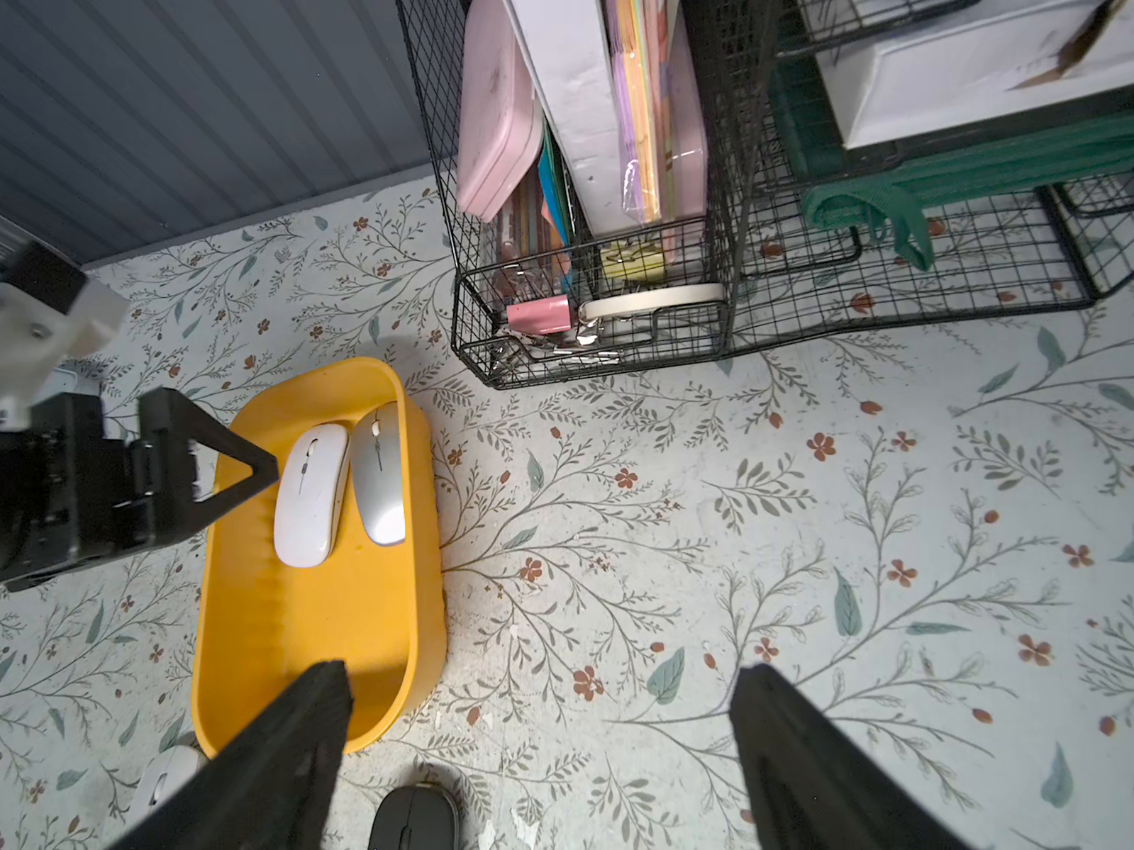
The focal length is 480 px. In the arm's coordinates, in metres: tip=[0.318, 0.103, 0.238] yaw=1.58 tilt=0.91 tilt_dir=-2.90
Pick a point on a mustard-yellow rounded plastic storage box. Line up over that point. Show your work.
Mustard-yellow rounded plastic storage box: at (359, 609)
Where the gripper would land: (651, 656)
Offset right in the image ≈ -0.218 m
Offset up in the image ≈ 0.028 m
Image right, in the arm's axes = (cos(yaw), sin(yaw)) = (cos(1.58), sin(1.58)) = (-0.009, 1.000)
Image up, in the arm's axes = (-sin(yaw), cos(yaw)) = (-1.000, -0.009)
Move = offset right * image right + offset up * image up = -0.218 * (-0.009, 1.000) + 0.028 * (-1.000, -0.009) = (-0.026, -0.218) m
New position = tip + move = (0.318, 0.103) + (-0.026, -0.218) = (0.292, -0.115) m
Length of the move = sqrt((-0.026)^2 + (-0.218)^2) = 0.220 m
Lined up to begin with (within 0.02 m)? 0.220 >= 0.02, so no
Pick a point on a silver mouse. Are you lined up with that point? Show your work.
Silver mouse: at (378, 473)
Where the gripper would land: (651, 656)
Offset right in the image ≈ -0.197 m
Offset up in the image ≈ 0.119 m
Image right, in the arm's axes = (cos(yaw), sin(yaw)) = (cos(1.58), sin(1.58)) = (-0.009, 1.000)
Image up, in the arm's axes = (-sin(yaw), cos(yaw)) = (-1.000, -0.009)
Move = offset right * image right + offset up * image up = -0.197 * (-0.009, 1.000) + 0.119 * (-1.000, -0.009) = (-0.117, -0.198) m
New position = tip + move = (0.318, 0.103) + (-0.117, -0.198) = (0.201, -0.095) m
Length of the move = sqrt((-0.117)^2 + (-0.198)^2) = 0.230 m
Lined up (within 0.02 m)? 0.230 >= 0.02, so no
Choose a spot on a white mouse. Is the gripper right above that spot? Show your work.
White mouse: at (317, 461)
Where the gripper would land: (651, 656)
Offset right in the image ≈ -0.250 m
Offset up in the image ≈ 0.129 m
Image right, in the arm's axes = (cos(yaw), sin(yaw)) = (cos(1.58), sin(1.58)) = (-0.009, 1.000)
Image up, in the arm's axes = (-sin(yaw), cos(yaw)) = (-1.000, -0.009)
Move = offset right * image right + offset up * image up = -0.250 * (-0.009, 1.000) + 0.129 * (-1.000, -0.009) = (-0.127, -0.251) m
New position = tip + move = (0.318, 0.103) + (-0.127, -0.251) = (0.191, -0.148) m
Length of the move = sqrt((-0.127)^2 + (-0.251)^2) = 0.281 m
Lined up (within 0.02 m)? 0.281 >= 0.02, so no
